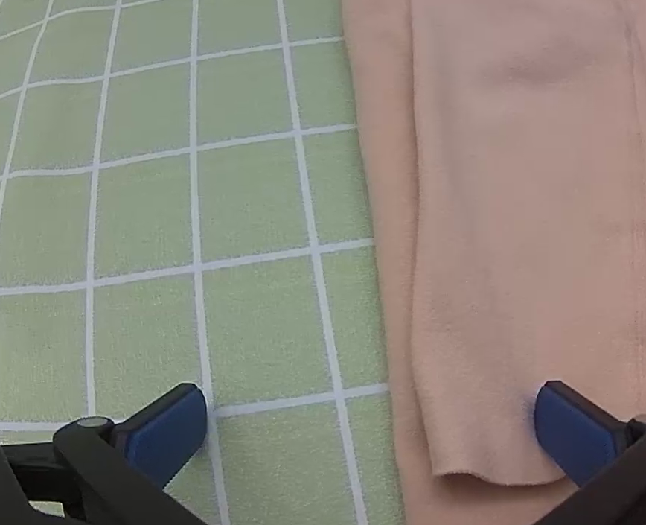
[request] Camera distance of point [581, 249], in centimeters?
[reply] 15.9
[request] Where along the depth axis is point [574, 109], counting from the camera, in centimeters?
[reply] 18.1
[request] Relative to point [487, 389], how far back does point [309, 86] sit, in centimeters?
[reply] 6.3
